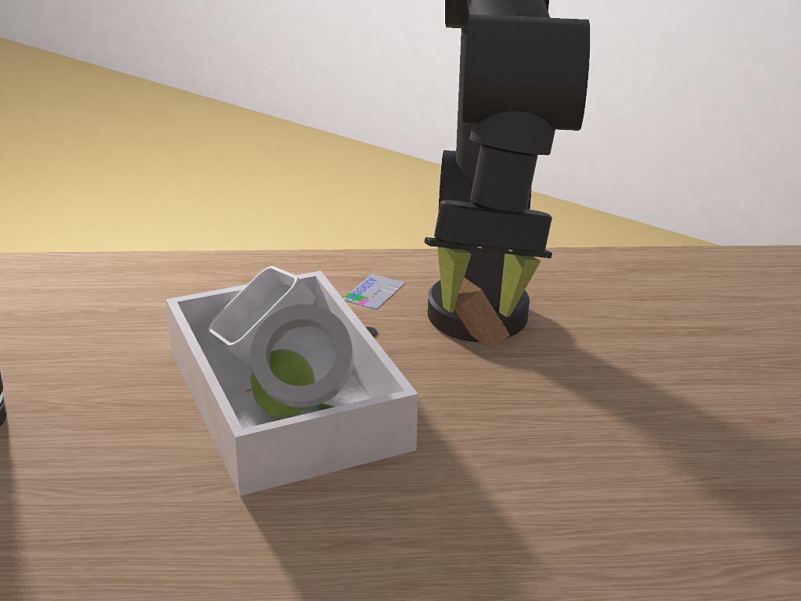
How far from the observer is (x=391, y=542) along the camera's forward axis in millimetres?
1039

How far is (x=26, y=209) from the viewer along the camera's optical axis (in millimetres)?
3687

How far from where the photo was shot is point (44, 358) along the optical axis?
131.5cm

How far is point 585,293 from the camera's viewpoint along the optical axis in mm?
1484

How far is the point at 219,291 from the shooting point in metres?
1.316

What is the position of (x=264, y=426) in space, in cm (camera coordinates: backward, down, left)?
(-107.4, 12.7, 13.7)

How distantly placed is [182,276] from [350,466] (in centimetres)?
49.3

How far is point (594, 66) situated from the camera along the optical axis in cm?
355.8

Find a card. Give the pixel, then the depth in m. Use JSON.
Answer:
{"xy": [373, 291], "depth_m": 1.475}

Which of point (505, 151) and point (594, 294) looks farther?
point (594, 294)

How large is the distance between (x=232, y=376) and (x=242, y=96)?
3506 millimetres

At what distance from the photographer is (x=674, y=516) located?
1081mm

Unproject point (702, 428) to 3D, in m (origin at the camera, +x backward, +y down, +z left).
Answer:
(-1.212, 0.146, -0.343)

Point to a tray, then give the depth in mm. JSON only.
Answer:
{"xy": [256, 307], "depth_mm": 1313}

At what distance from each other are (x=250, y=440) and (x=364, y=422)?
124 millimetres

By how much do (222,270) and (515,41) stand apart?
0.697 meters

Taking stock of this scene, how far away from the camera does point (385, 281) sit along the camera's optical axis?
1502mm

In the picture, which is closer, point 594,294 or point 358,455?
point 358,455

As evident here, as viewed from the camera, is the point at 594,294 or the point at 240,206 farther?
the point at 240,206
